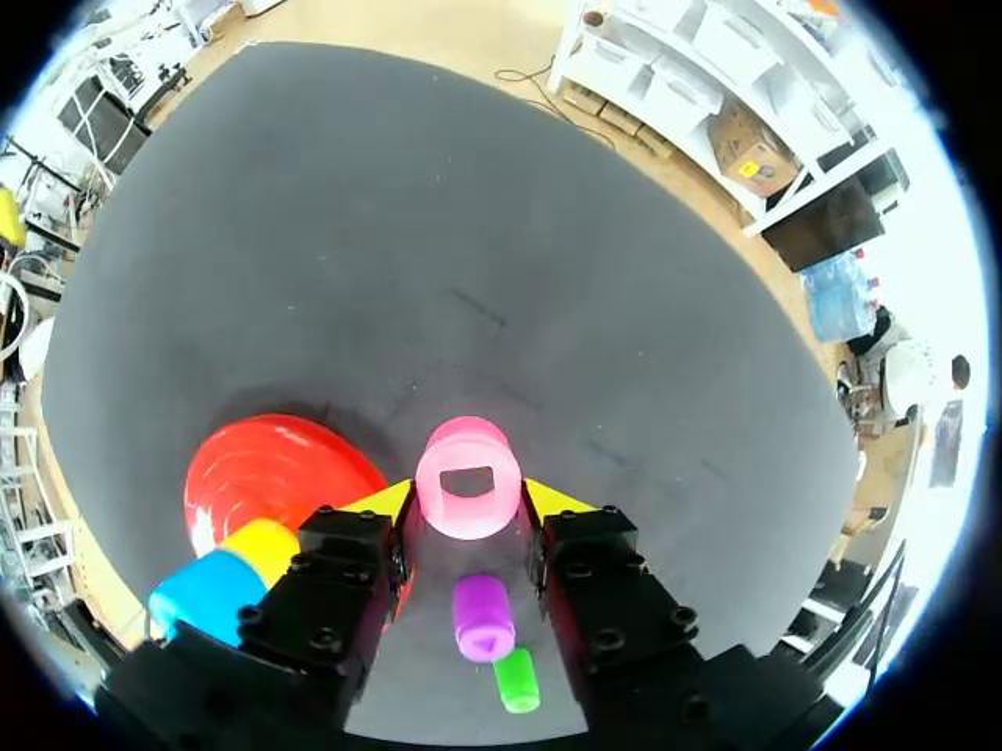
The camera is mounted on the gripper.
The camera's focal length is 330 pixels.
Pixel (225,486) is 2.5 centimetres above the tabletop.
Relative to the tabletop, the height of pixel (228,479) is 2.5 centimetres.
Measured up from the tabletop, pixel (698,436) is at 0.0 centimetres.
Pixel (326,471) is 2.2 centimetres above the tabletop.
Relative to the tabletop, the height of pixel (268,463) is 2.4 centimetres.
